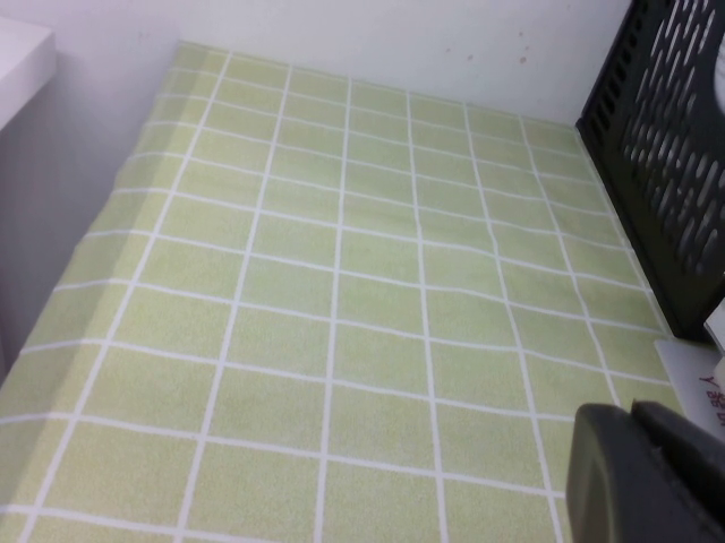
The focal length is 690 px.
* **the spot at pixel [658, 501] range from camera:** 82 mm.
* **viewer distance to the holder at pixel [670, 171]:** 453 mm.
* **distance camera to the spot at pixel [3, 396]:** 280 mm.
